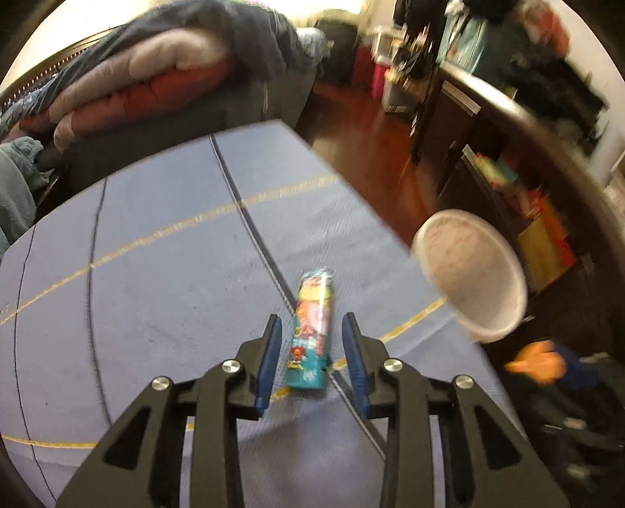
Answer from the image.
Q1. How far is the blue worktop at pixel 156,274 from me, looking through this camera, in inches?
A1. 6.3

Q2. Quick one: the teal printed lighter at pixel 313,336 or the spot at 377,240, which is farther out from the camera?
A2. spot at 377,240

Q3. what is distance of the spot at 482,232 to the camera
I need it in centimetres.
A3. 35.8

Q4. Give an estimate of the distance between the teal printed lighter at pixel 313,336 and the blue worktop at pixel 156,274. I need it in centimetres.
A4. 13.0

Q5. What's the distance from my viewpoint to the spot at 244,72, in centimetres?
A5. 33.0

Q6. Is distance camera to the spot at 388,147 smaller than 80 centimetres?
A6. No

